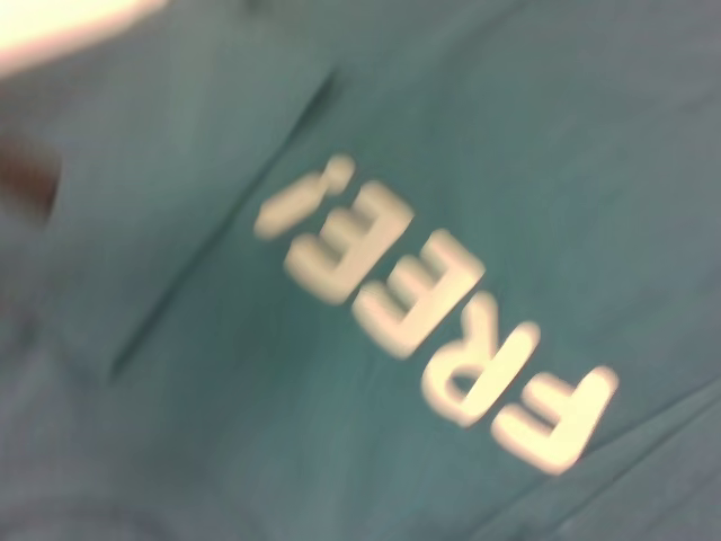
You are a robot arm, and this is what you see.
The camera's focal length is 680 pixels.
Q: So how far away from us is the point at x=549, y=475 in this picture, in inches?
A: 10.4 inches.
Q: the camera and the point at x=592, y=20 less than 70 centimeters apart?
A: Yes.
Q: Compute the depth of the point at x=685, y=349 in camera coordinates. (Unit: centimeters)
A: 28.9 centimeters.
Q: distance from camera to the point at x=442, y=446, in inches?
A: 10.6 inches.
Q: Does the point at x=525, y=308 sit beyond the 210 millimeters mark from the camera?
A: Yes.
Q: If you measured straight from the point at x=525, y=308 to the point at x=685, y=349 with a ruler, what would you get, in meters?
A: 0.067 meters.
